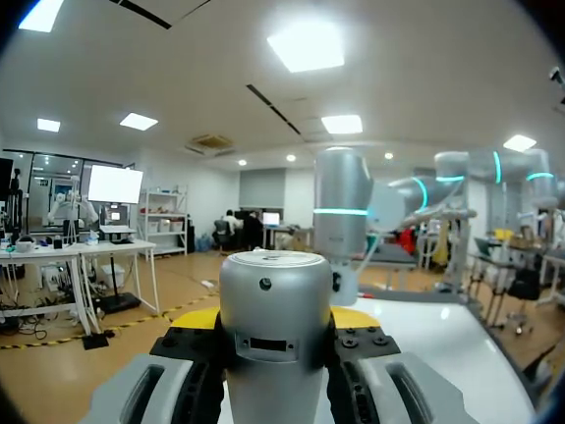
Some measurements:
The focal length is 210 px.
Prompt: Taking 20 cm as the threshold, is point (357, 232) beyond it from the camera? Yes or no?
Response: Yes.

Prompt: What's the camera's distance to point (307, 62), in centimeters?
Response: 165.3 cm.

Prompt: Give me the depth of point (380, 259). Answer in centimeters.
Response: 154.6 cm.

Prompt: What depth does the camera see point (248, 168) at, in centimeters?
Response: 572.4 cm.

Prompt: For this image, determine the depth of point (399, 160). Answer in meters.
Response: 4.241 m.

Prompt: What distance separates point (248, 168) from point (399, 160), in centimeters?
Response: 399.0 cm.

